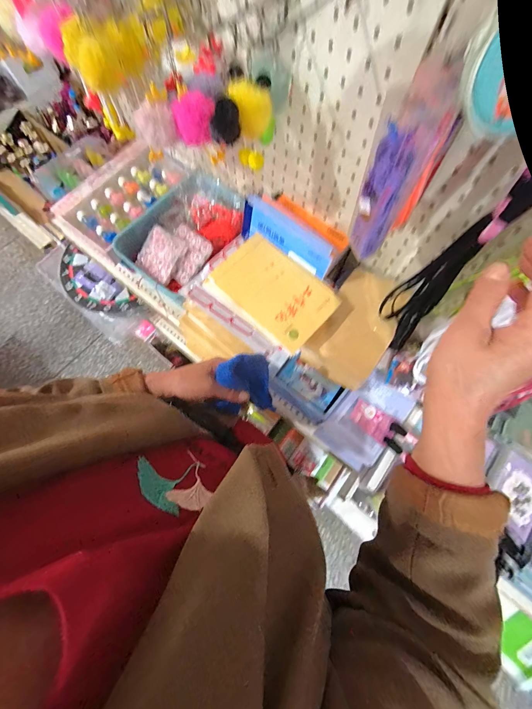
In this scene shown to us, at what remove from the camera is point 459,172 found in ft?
1.107

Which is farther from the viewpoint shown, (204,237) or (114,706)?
(204,237)

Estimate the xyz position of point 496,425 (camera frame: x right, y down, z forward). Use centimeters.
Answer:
(41.4, 12.7, 51.1)

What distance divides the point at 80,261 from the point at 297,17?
0.824 metres

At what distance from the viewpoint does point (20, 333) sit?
1.419 meters

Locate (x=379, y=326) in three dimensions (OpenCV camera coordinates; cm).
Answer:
(18.9, -4.6, 47.2)

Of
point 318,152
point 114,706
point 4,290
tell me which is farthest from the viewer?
point 4,290

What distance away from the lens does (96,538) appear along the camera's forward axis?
0.156 metres

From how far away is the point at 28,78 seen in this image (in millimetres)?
667

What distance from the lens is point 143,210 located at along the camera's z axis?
621 millimetres

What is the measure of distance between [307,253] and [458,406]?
344 millimetres

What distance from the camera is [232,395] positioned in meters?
0.397

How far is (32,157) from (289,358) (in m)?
0.755

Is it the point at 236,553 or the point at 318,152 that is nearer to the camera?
the point at 236,553

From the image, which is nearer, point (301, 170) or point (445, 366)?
point (445, 366)

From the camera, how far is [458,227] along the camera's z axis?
0.383 metres

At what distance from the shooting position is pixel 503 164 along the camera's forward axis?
30.6 cm

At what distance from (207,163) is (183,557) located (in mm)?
709

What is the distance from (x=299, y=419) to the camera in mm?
583

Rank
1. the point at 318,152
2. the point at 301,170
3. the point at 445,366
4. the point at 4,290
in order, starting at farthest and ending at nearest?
the point at 4,290
the point at 301,170
the point at 318,152
the point at 445,366

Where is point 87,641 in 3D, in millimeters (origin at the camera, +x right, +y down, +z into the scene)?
(-76, 123, 122)

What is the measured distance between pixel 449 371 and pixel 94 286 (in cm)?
92.2

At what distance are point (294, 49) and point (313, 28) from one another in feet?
0.120
